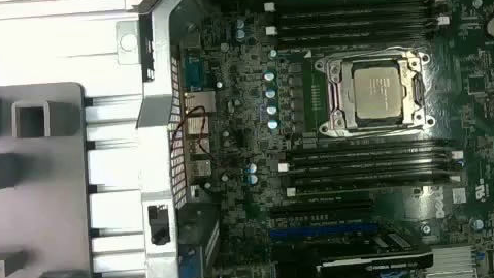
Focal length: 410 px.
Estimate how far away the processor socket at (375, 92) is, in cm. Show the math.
Physical size ≈ 8.3 cm
Opposite edges: (328, 95), (423, 89)
Size in the image = √((423 - 328)² + (95 - 89)²) = 95 px
Depth = focal length × physical size / size in the image = 410 × 8.3 / 95 = 35.8 cm
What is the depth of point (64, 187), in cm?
36.5
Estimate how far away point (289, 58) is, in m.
0.360
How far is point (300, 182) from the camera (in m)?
0.353
